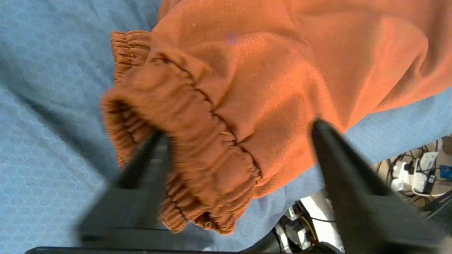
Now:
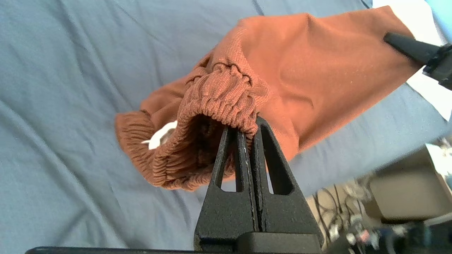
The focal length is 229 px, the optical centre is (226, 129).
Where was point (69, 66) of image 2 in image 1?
out of view
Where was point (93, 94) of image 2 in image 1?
out of view
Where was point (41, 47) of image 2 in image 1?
out of view
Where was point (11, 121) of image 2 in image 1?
out of view
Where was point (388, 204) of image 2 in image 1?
out of view
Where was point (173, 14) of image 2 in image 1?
out of view
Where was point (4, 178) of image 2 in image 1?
out of view
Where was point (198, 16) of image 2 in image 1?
out of view
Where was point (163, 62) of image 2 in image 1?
out of view
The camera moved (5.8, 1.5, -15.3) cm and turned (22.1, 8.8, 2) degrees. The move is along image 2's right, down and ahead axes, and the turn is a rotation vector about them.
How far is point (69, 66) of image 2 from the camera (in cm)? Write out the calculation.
Same point in image 1: out of view, so can't triangulate
Depth by eye ≈ 32.2 cm
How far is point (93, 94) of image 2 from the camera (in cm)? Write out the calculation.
Same point in image 1: out of view, so can't triangulate
Depth by eye ≈ 32.7 cm
